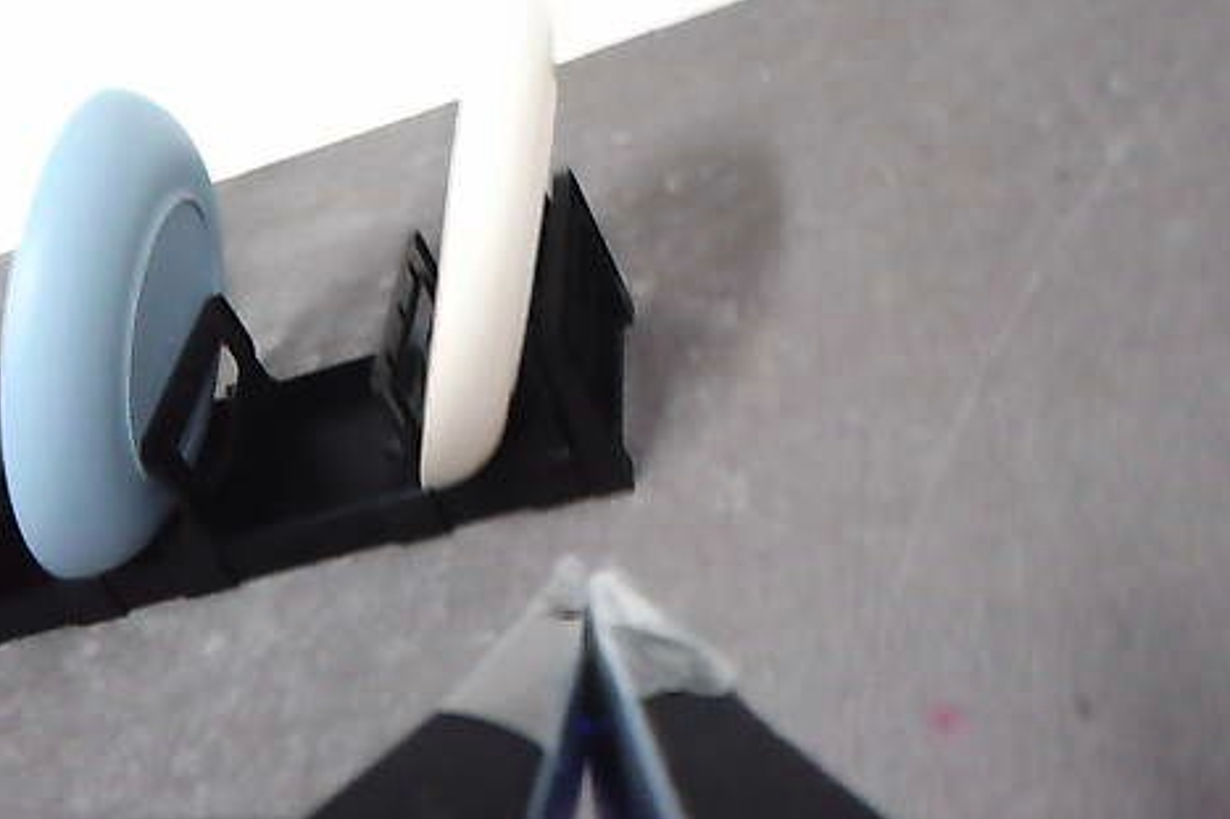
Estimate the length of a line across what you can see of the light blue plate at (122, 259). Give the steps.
True size ≈ 18.0 cm
Edges: (48, 570), (157, 109)
Size in the image = √((157 − 48)² + (570 − 109)²) = 474 px
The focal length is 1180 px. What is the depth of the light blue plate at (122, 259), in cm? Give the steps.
Depth = focal length × true size / size in the image = 1180 × 18.0 / 474 = 44.8 cm
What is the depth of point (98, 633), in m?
0.508
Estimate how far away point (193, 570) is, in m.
0.494
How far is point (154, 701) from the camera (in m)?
0.464
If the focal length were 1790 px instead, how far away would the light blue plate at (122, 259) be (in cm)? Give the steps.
Depth = focal length × true size / size in the image = 1790 × 18.0 / 474 = 68.0 cm
